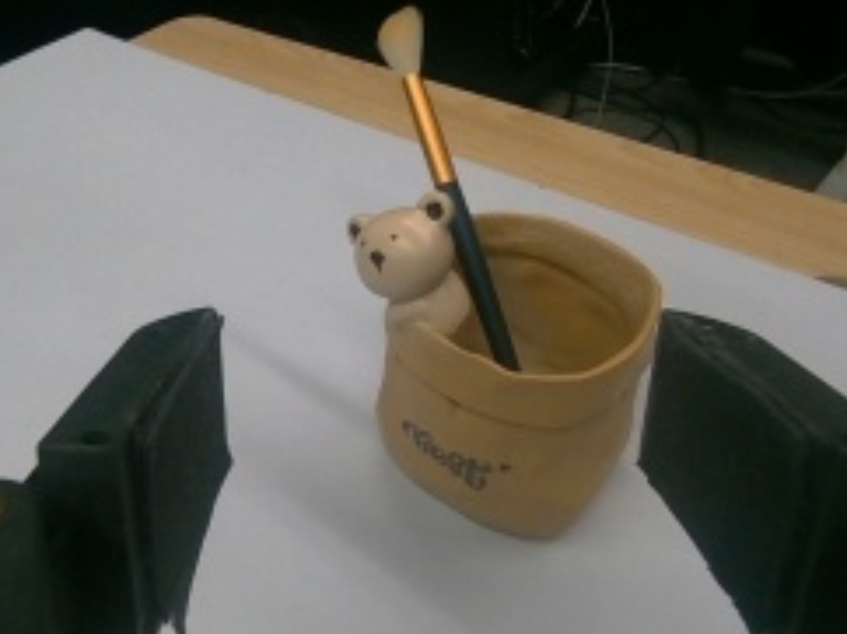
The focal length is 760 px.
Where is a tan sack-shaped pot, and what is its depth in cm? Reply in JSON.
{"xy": [509, 439], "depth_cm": 21.0}
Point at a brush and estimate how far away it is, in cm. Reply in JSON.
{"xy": [400, 40], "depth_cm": 23.2}
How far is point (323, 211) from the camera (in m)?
0.388
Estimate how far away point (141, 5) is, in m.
0.924
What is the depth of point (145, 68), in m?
0.528
